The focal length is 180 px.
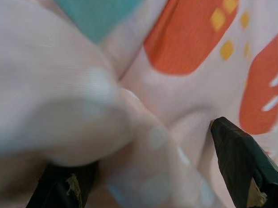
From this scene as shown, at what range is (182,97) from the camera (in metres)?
0.092

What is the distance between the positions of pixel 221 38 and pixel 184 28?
2.2 cm

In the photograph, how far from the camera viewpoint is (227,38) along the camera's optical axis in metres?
0.102

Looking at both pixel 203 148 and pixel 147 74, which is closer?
pixel 147 74

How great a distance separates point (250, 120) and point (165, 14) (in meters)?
0.092

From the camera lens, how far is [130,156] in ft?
0.224

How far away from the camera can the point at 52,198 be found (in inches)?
2.41

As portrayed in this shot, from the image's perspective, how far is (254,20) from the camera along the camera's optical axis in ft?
0.367

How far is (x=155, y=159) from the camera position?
0.221 ft

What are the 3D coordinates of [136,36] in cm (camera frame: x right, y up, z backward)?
(-0.1, 3.2, -8.7)

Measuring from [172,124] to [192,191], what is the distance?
3.2 centimetres

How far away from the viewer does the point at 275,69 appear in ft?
0.440

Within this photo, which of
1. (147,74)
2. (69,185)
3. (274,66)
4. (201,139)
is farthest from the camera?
(274,66)

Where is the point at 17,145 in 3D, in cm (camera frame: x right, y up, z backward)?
(-4.2, -1.5, -6.4)

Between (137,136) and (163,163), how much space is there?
14mm

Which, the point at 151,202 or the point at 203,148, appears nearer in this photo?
the point at 151,202

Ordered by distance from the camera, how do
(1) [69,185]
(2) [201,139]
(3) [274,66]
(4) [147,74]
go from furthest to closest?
(3) [274,66] > (2) [201,139] > (4) [147,74] > (1) [69,185]

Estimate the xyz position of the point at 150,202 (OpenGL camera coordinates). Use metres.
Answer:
(0.004, -0.037, -0.070)

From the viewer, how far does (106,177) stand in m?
0.075

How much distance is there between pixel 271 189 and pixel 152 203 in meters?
0.041

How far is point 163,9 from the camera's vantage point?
0.292 ft

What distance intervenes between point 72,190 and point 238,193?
0.065 m
